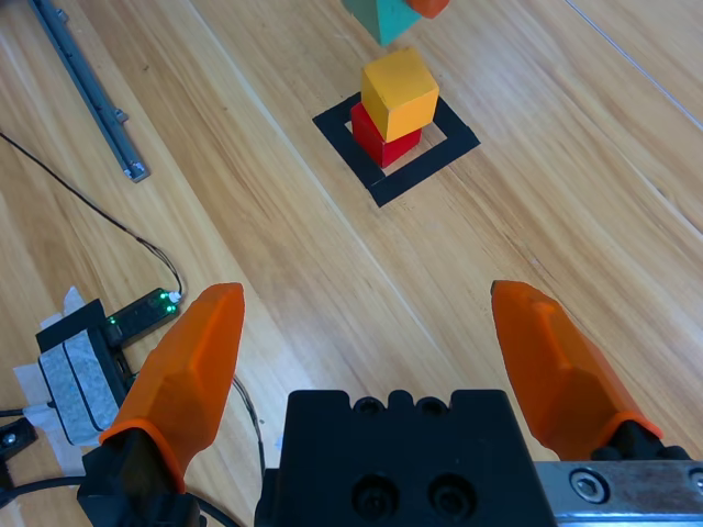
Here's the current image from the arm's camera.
**Tell me the distance between the metal rail near (91, 92) and the yellow cube near (401, 92).**
I'd say 28.2 centimetres.

**Is the width of the green light near (144, 313) above 7 centimetres?**
No.

**how far away is the metal rail near (91, 92) from the camera in this shot**
It's 37.7 centimetres away.

**how long is the green light near (144, 313)**
My estimate is 6.1 centimetres.

**Checking: how far is the yellow cube near (401, 92) from my camera right now?**
The yellow cube near (401, 92) sits about 28.3 centimetres away.

**What's the depth of the green light near (144, 313) in this frame?**
Roughly 32.4 centimetres.

